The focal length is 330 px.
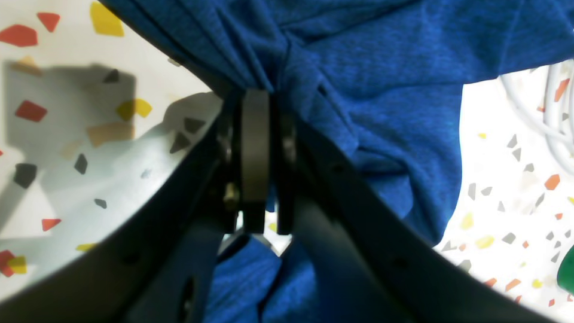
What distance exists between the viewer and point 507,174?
21.1cm

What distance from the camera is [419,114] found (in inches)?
6.02

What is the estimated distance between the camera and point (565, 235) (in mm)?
254

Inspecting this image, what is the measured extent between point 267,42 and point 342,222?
0.077 meters

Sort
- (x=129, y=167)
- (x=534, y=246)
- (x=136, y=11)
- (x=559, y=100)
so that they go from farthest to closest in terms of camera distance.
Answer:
(x=534, y=246) → (x=559, y=100) → (x=129, y=167) → (x=136, y=11)

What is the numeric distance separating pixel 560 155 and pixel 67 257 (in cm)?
28.6

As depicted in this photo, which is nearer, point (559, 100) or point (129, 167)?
point (129, 167)

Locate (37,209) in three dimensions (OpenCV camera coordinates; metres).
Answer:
(-0.100, 0.019, 0.126)

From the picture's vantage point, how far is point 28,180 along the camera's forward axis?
0.397 ft

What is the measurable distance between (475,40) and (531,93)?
0.075 metres

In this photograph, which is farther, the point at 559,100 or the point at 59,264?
the point at 559,100

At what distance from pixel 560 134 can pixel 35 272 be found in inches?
11.60

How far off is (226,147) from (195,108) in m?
0.054

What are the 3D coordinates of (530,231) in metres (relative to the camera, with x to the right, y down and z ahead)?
(0.166, 0.047, 0.238)

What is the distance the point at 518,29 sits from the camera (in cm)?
14.7

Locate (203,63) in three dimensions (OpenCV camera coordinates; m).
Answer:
(-0.030, -0.036, 0.116)

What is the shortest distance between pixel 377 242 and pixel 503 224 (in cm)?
20.5

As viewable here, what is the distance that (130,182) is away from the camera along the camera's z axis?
0.135 meters

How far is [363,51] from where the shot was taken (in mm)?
135

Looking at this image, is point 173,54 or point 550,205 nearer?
point 173,54

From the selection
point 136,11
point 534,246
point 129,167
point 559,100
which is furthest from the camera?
point 534,246

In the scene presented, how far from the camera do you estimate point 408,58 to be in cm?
14.1

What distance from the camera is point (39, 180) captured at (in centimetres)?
12.2
